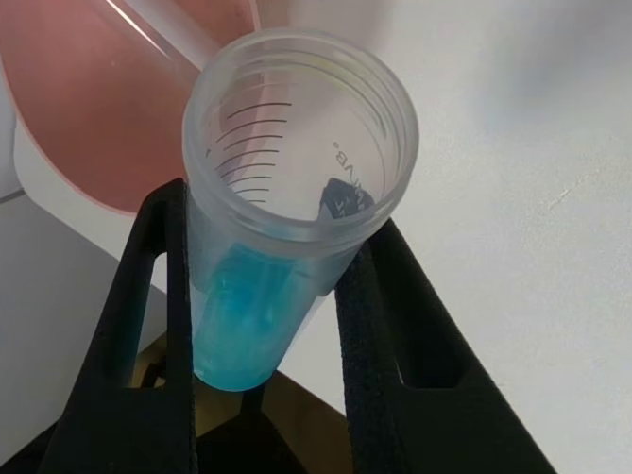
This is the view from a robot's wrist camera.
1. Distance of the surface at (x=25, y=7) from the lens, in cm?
27.0cm
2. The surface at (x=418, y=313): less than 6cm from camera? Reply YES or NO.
NO
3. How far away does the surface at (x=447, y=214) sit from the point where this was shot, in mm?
297mm
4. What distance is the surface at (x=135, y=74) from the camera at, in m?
0.312m
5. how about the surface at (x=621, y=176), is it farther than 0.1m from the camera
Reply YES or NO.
YES
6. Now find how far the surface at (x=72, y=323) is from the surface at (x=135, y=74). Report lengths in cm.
38.2cm
